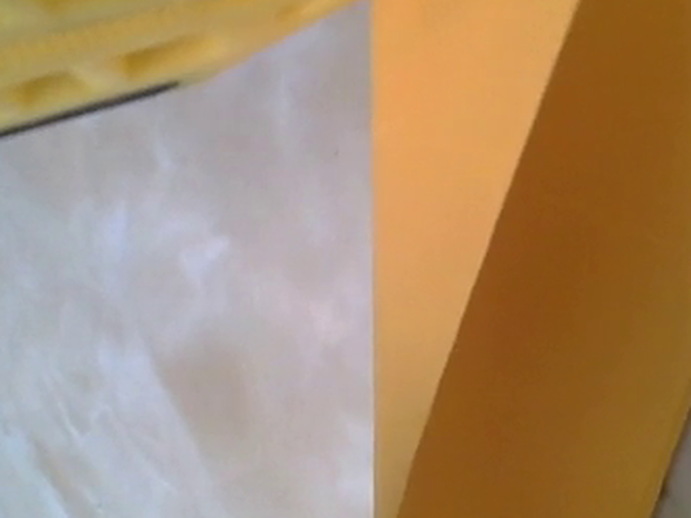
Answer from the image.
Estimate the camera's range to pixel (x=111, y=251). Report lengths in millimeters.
around 164 mm
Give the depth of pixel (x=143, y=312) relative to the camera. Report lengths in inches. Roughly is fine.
around 6 in
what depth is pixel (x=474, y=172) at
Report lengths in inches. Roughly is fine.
around 3 in
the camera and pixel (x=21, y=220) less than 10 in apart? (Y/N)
Y
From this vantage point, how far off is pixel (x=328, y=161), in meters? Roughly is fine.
around 0.12 m
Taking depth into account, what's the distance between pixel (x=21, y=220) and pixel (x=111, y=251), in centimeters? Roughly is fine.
around 4 cm
